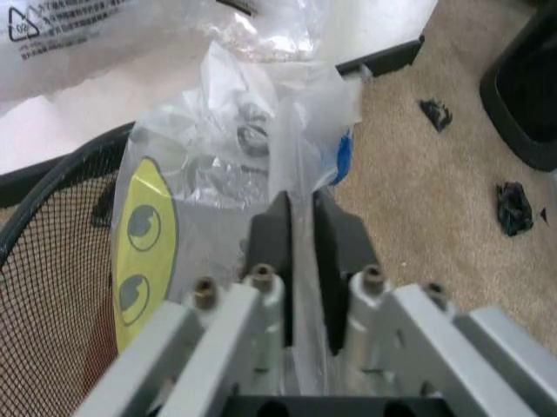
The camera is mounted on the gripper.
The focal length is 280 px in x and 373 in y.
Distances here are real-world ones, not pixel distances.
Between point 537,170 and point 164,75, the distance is 723 millimeters.
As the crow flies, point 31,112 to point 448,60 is 799 millimeters.
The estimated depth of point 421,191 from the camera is 534 millimeters.
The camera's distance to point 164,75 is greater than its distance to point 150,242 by 216 millimeters.
